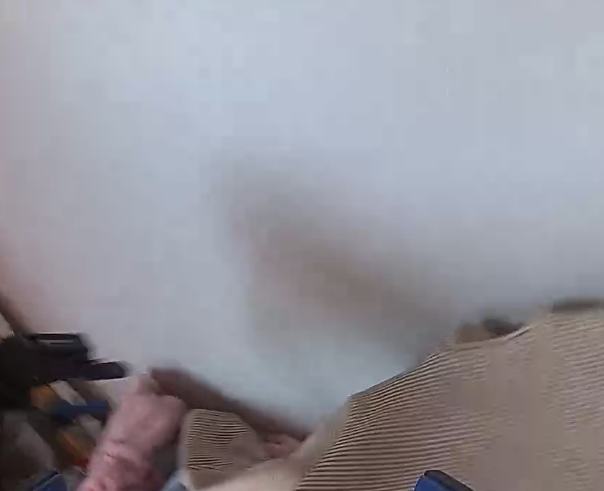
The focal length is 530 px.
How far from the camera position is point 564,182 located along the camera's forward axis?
34.2 cm

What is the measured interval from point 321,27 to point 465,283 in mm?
225

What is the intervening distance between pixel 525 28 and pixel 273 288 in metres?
0.322

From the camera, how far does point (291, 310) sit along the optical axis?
0.504m

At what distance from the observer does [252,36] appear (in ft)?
1.259

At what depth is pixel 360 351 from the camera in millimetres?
492

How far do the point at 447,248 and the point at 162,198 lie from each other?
0.269m

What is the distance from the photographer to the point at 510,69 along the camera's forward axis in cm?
32.4

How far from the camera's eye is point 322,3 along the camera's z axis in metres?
0.351

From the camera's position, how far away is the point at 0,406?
31.7 cm

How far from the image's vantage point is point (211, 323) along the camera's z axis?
55.2 cm

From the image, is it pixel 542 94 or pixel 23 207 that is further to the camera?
pixel 23 207

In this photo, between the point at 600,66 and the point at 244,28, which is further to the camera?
the point at 244,28

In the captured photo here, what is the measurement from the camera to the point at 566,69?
1.003 feet

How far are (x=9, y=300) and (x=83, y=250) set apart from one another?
0.231 m

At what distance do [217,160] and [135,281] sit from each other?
194 mm

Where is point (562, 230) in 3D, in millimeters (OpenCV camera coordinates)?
(194, -19, 359)

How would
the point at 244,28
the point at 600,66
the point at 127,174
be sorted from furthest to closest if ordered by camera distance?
the point at 127,174, the point at 244,28, the point at 600,66

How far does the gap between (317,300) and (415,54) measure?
0.792ft

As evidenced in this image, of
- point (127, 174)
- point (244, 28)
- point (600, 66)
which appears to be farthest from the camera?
point (127, 174)

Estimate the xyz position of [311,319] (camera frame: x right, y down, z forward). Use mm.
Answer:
(9, 70, 500)

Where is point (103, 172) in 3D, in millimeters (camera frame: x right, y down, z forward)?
(-200, -81, 513)
